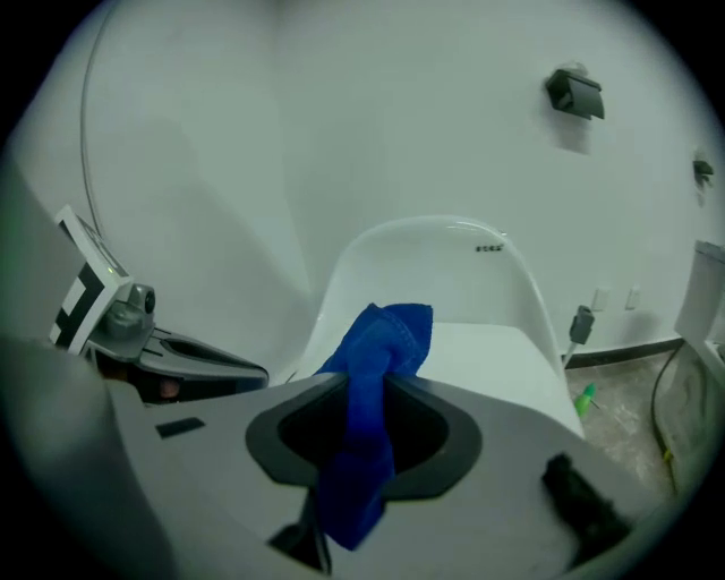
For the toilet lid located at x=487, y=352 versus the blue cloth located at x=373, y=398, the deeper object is the toilet lid.
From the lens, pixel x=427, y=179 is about 46.0 centimeters away.
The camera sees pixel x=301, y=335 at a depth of 75.7 centimeters.
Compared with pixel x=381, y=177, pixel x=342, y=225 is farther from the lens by 11.9 centimeters.
